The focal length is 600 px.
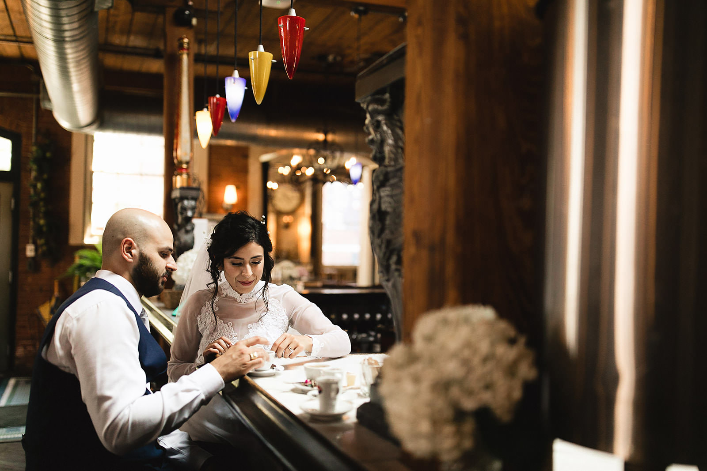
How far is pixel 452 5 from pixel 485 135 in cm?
27

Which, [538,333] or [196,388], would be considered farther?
[196,388]

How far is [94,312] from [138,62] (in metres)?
7.02

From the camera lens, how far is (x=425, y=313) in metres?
1.22

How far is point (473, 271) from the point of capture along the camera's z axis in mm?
1218

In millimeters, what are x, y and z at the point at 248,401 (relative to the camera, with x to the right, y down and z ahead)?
(-307, 486, 1739)

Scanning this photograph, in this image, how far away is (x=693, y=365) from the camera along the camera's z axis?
38.6 inches

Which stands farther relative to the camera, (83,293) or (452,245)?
(83,293)

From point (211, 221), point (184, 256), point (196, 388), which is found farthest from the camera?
point (211, 221)

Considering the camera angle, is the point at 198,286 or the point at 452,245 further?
the point at 198,286

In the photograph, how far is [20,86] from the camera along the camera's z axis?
781 centimetres

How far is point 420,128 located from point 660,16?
1.53 ft

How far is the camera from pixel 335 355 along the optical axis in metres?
2.68

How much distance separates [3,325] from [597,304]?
8.24m

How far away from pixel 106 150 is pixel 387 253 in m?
8.19

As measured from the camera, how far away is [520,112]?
4.17 feet

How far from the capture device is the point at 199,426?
231cm

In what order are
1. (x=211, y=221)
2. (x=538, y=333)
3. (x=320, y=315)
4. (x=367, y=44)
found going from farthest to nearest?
(x=211, y=221)
(x=367, y=44)
(x=320, y=315)
(x=538, y=333)

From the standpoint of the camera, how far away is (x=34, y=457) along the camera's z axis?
1691 millimetres

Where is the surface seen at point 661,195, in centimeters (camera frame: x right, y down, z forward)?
(52, -7, 100)

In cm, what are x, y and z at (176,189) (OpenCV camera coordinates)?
(-155, -40, 523)

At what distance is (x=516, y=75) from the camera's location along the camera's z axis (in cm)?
127

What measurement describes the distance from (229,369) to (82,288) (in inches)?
19.9
